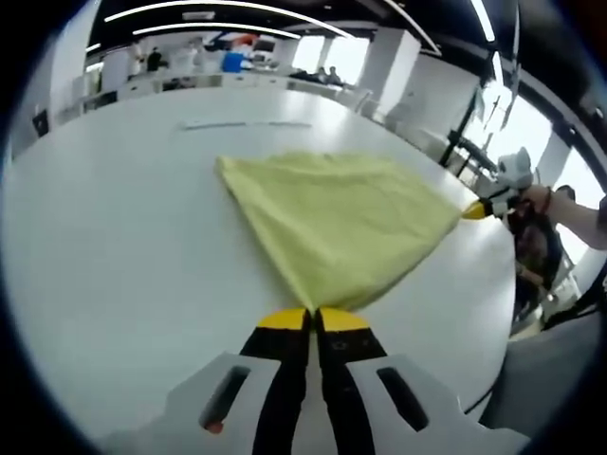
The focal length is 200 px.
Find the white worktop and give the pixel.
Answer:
(114, 255)

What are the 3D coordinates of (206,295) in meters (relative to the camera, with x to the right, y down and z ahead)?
(-0.067, 0.046, 0.111)

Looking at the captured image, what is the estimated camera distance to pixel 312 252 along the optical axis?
0.150 m

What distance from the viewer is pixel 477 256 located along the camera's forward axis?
0.230 m

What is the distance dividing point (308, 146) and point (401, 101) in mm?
4819

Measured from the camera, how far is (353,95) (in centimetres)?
210.2

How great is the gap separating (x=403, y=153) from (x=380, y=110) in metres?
3.876

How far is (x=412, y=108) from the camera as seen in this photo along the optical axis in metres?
3.753

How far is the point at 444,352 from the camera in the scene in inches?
4.45

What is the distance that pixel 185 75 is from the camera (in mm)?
1286

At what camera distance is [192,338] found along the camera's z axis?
8.7cm

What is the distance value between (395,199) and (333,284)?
174 millimetres

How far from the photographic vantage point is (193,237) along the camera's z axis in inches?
5.46

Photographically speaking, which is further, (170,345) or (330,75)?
(330,75)

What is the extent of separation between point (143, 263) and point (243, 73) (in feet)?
7.548

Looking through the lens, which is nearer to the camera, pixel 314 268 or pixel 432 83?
pixel 314 268

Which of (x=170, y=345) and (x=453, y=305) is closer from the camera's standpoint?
(x=170, y=345)

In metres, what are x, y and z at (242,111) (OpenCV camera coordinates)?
(-0.166, -0.271, 0.413)
